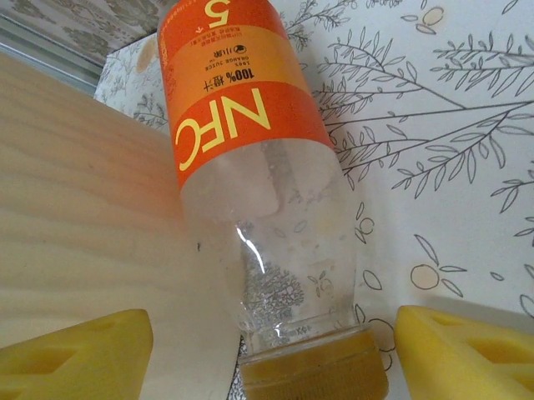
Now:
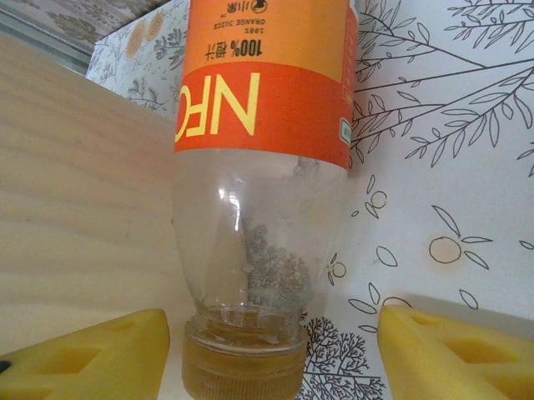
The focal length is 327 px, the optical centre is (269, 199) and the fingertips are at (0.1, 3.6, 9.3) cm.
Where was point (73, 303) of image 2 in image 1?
[83, 318]
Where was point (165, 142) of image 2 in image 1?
[171, 165]
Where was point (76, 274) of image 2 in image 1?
[87, 291]
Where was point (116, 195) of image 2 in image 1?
[126, 218]
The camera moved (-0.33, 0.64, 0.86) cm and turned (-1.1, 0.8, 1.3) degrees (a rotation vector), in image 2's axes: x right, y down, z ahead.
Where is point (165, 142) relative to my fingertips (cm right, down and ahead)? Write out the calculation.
Match in image 1: (171, 165)
Lens distortion: small
With the camera's turn undone = (171, 165) rotated by (1.1, -0.8, -1.3) degrees = (165, 161)
Shift in y = 161 − 142 = 19 px
Pixels from centre = 161 − 199 = -38 px
Depth = (focal length × move down − pixels from centre × move ahead) / shift = (327 × 0.64 − (-38) × 0.86) / 19 = (209.28 − (-32.68)) / 19 = 241.96 / 19 = 12.7 cm
Right of the camera = (x − centre x) × depth / focal length = (165 − 269) × 12.7 / 327 = -4.0 cm
Down from the camera = (y − centre y) × depth / focal length = (142 − 199) × 12.7 / 327 = -2.2 cm
Offset = (right, down, depth) − fingertips = (-4.0, -2.2, 12.7) − (0.1, 3.6, 9.3) = (-4.1, -5.8, 3.4) cm
Between the fingers? no
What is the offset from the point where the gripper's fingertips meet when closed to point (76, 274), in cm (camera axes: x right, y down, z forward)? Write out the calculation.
Match in image 1: (87, 291)
Lens distortion: small
With the camera's turn undone = (87, 291) rotated by (1.1, -0.8, -1.3) degrees = (84, 289)
Shift in y = 289 − 274 = 15 px
Pixels from centre = 289 − 199 = 90 px
Depth = (focal length × move down − pixels from centre × move ahead) / shift = (327 × 0.64 − 90 × 0.86) / 15 = (209.28 − 77.4) / 15 = 131.88 / 15 = 8.8 cm
Right of the camera = (x − centre x) × depth / focal length = (76 − 269) × 8.8 / 327 = -5.2 cm
Down from the camera = (y − centre y) × depth / focal length = (274 − 199) × 8.8 / 327 = 2.0 cm
Offset = (right, down, depth) − fingertips = (-5.2, 2.0, 8.8) − (0.1, 3.6, 9.3) = (-5.3, -1.6, -0.5) cm
Between the fingers? no
